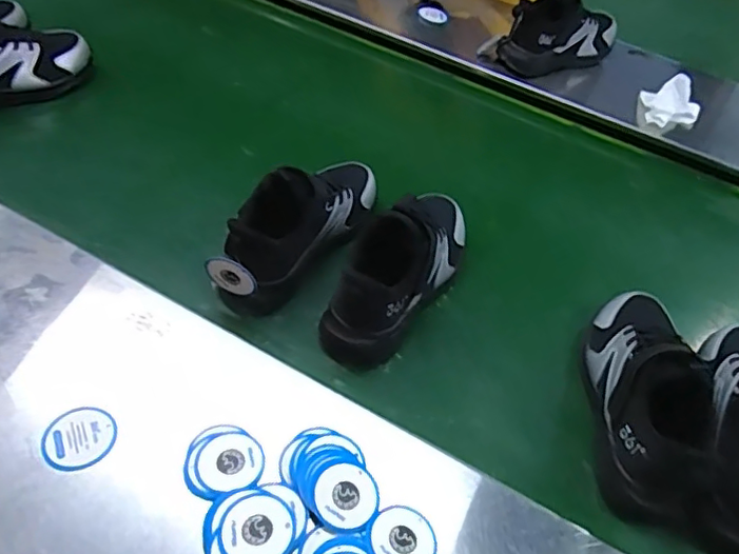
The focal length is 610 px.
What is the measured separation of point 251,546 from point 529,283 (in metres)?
0.383

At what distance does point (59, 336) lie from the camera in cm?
50.7

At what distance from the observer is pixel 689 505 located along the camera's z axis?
45.8 cm

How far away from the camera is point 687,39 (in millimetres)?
2236

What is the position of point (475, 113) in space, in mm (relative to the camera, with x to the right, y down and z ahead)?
(152, -233, 864)

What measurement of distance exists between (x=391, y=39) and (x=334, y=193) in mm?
429

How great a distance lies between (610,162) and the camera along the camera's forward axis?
2.714 feet

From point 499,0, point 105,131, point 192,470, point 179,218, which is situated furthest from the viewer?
point 499,0

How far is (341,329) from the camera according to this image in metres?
0.541

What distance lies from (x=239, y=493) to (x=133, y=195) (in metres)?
0.403

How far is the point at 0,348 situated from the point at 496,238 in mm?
487

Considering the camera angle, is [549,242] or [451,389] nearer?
[451,389]

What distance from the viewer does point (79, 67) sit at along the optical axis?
792 millimetres

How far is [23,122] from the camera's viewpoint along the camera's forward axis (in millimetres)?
752

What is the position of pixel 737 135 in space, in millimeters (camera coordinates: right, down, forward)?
(521, -201, 844)

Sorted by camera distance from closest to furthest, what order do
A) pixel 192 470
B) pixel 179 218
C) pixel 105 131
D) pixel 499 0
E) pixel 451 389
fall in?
pixel 192 470
pixel 451 389
pixel 179 218
pixel 105 131
pixel 499 0

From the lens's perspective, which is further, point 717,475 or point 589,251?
point 589,251

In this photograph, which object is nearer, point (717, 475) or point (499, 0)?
point (717, 475)

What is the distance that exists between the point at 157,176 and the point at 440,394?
422mm

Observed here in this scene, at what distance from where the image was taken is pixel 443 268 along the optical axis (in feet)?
1.932

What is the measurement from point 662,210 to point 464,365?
1.245ft

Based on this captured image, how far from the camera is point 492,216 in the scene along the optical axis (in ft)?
2.346

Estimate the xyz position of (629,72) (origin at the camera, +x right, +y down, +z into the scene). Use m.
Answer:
(0.412, -0.324, 0.949)
